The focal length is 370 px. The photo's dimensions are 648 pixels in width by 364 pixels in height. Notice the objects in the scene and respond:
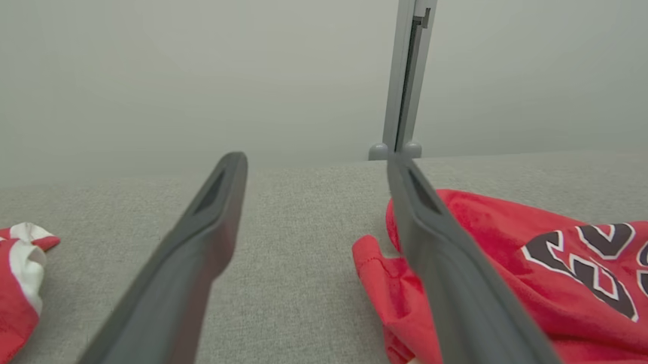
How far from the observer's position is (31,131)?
63.5 centimetres

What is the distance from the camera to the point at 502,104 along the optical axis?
2.417 feet

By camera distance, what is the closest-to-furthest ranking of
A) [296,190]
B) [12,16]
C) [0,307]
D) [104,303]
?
[0,307] → [104,303] → [296,190] → [12,16]

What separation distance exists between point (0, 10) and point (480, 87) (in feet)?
2.727

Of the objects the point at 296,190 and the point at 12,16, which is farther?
the point at 12,16

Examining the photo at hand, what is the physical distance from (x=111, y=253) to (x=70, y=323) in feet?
0.213

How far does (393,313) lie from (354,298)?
54 millimetres

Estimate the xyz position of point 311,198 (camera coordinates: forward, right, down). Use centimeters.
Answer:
(36.5, -1.2, 1.6)

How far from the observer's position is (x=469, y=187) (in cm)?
38.5

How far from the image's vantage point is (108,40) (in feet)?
1.872

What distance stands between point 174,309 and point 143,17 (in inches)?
24.73

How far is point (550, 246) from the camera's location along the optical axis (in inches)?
9.27

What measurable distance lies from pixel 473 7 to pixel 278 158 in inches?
17.97

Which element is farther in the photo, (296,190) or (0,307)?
(296,190)

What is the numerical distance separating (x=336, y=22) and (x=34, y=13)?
475mm

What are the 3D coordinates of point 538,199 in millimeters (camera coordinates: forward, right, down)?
(364, 212, 18)

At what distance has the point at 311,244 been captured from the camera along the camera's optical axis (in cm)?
30.2

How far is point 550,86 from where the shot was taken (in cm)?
72.5

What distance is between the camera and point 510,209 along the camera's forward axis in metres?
0.304

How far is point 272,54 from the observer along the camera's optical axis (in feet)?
2.029

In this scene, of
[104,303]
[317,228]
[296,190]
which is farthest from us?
[296,190]

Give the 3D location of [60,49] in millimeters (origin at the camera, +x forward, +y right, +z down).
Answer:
(568, -425, -213)
